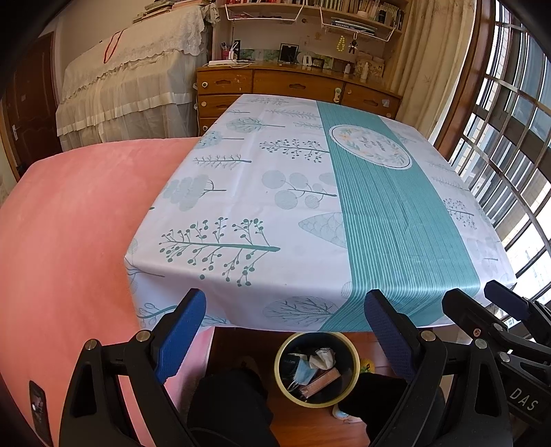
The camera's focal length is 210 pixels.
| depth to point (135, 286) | 7.2 in |
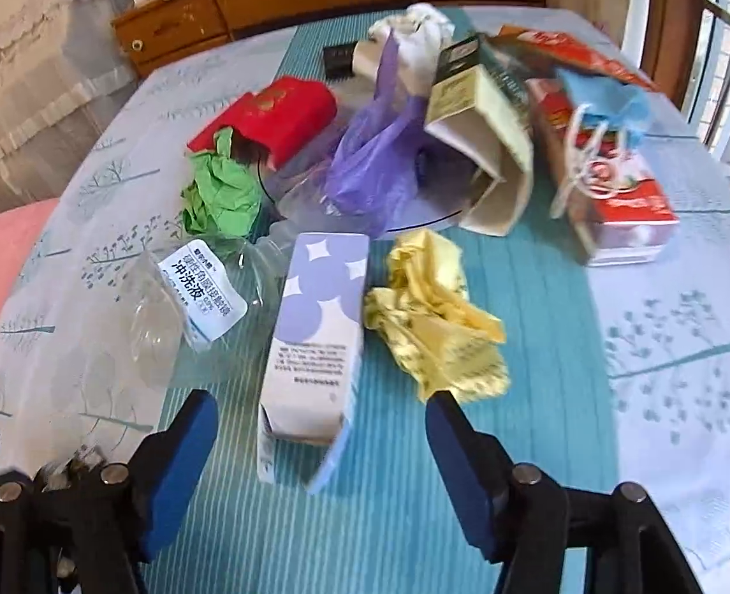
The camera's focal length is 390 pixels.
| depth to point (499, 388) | 5.8 in |
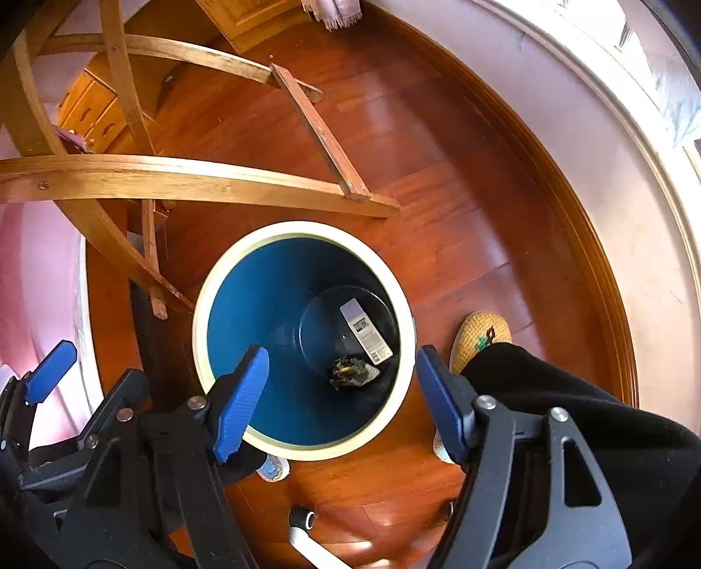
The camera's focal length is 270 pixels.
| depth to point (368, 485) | 16.2 in |
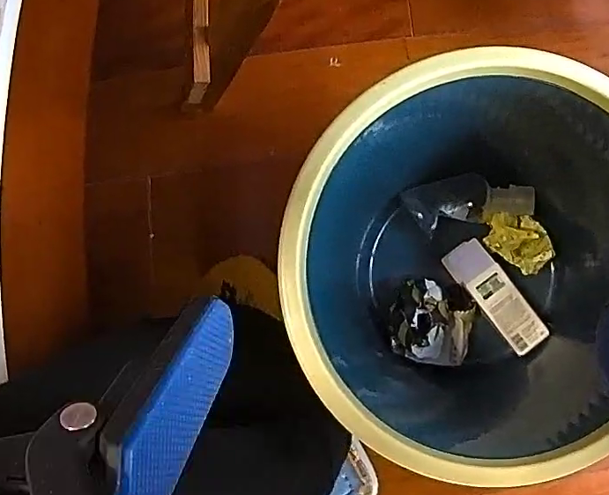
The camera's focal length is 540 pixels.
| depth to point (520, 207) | 17.5 in |
